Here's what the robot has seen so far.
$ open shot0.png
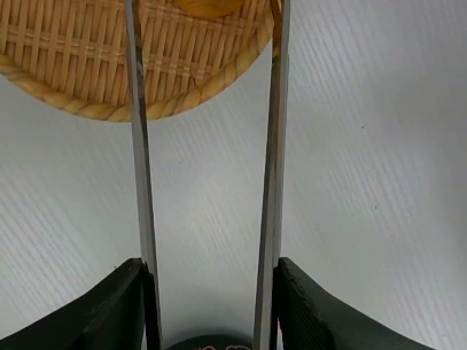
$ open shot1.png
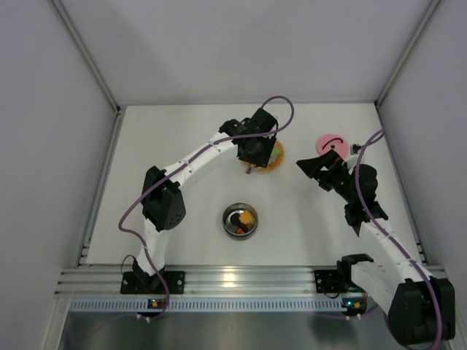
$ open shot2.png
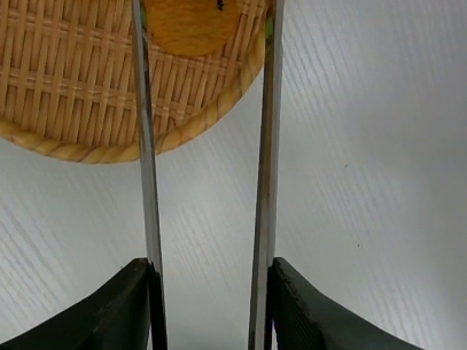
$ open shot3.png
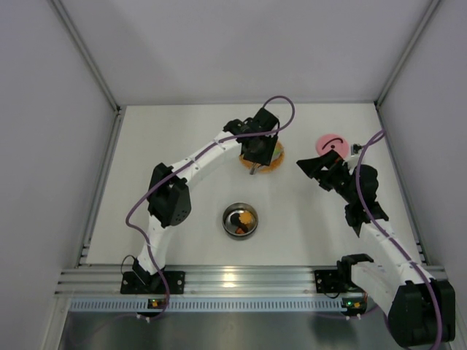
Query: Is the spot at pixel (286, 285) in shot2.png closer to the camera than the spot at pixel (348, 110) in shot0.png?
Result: yes
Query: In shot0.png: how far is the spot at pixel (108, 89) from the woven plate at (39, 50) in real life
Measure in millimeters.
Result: 39 mm
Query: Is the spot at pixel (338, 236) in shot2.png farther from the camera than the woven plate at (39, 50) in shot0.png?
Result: yes
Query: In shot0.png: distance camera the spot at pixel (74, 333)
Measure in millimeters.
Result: 82 mm
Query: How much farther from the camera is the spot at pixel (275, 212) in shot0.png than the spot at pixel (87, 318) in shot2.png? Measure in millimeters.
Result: 197 mm
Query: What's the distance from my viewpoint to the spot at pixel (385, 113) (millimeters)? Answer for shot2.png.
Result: 267 mm
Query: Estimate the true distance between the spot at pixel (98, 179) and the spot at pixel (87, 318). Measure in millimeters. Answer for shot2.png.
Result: 167 mm
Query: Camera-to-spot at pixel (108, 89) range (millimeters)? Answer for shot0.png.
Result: 240 mm
